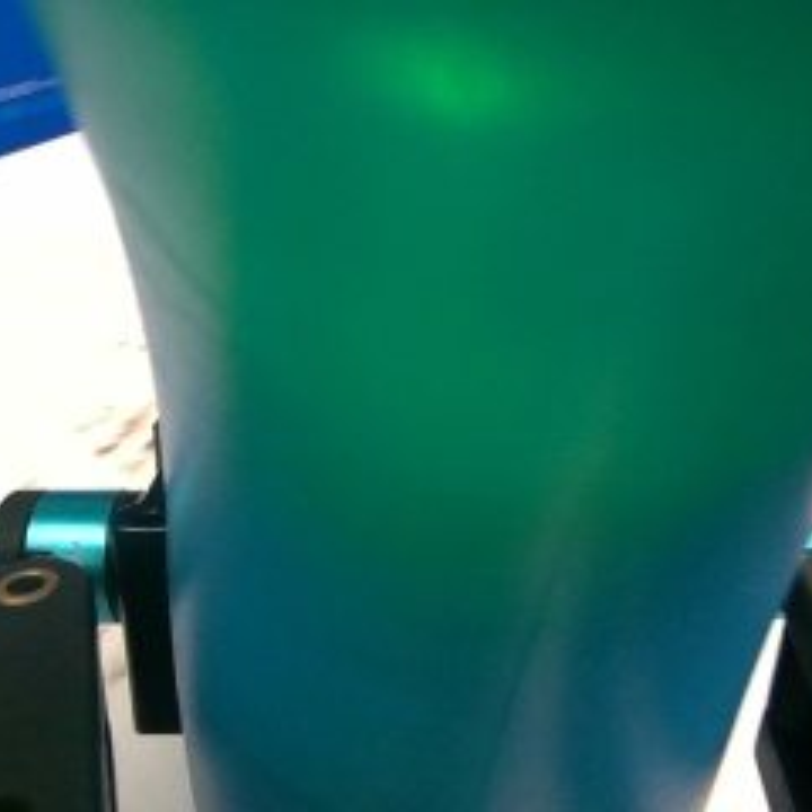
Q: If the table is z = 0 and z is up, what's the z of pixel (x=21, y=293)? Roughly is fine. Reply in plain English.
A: Its height is 0 millimeters.
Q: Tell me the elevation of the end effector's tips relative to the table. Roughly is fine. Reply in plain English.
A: The tips are 67 millimeters up.
